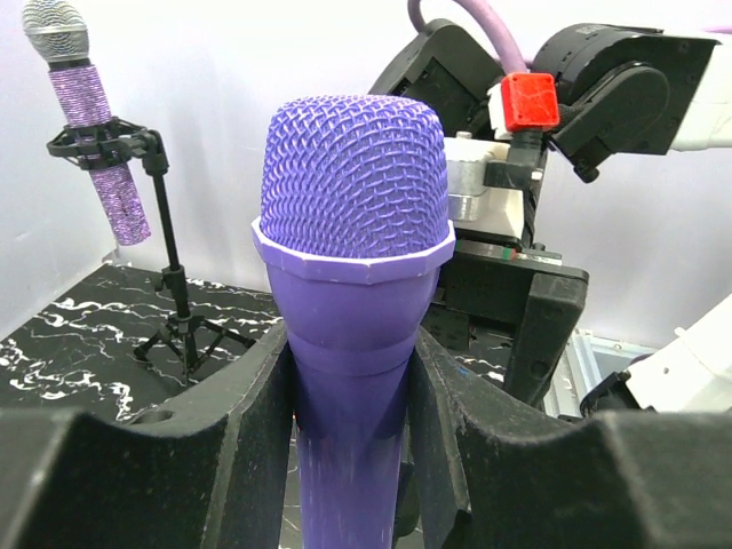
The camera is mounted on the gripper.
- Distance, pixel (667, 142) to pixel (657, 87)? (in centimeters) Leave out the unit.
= 4.1
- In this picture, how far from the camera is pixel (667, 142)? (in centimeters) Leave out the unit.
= 23.9
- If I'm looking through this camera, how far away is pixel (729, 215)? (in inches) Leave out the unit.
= 22.7
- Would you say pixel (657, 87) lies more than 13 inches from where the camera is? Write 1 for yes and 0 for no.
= 0
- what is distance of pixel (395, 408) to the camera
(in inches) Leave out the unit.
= 4.8
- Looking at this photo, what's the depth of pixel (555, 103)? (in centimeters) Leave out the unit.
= 14.9
